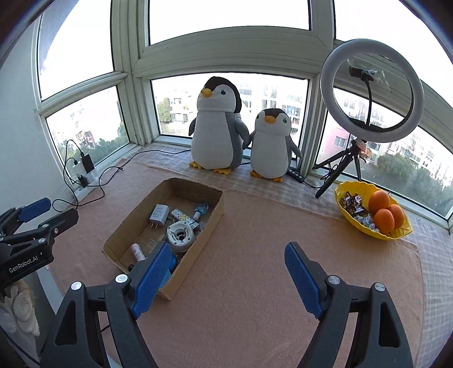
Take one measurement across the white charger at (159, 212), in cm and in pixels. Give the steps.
Physical size ≈ 5.2 cm
Endpoints: (155, 224), (163, 204)
Size in the image = sqrt((163 - 155)^2 + (224 - 204)^2) = 22 px
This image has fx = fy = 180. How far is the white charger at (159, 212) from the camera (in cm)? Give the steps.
Depth = focal length * physical size / size in the image = 180 * 5.2 / 22 = 42.5 cm
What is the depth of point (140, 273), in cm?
7.4
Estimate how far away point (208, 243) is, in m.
0.370
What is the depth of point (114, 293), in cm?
5.8
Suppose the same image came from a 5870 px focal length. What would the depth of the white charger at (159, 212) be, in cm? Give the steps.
Depth = focal length * physical size / size in the image = 5870 * 5.2 / 22 = 1387.5 cm
